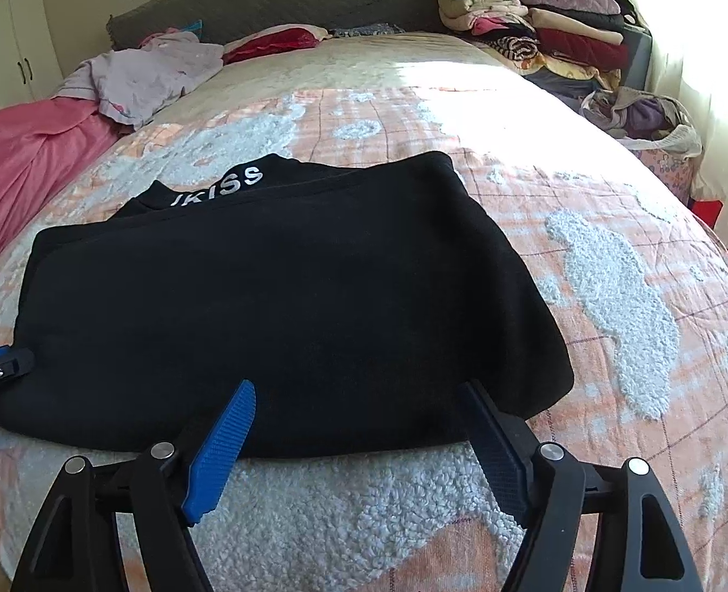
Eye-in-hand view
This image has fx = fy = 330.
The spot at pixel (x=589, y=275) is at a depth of 188 millimeters.
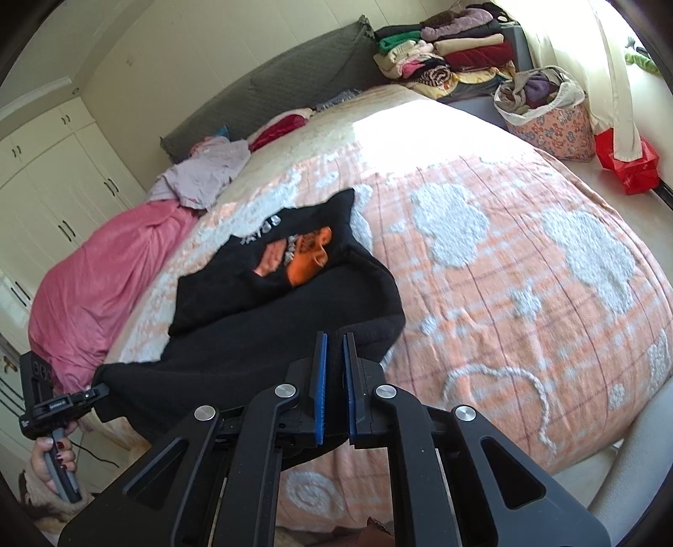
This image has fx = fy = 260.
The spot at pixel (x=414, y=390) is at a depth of 184 millimeters.
